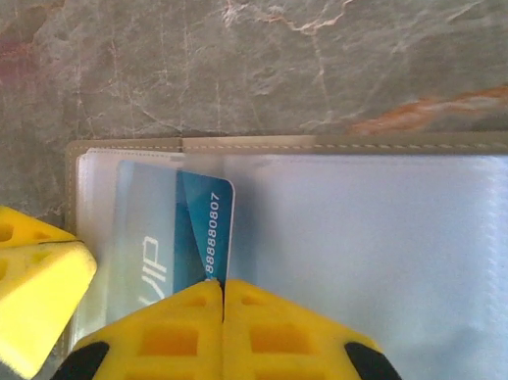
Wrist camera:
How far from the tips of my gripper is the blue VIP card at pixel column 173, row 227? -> About 0.026 m from the blue VIP card at pixel column 173, row 227.
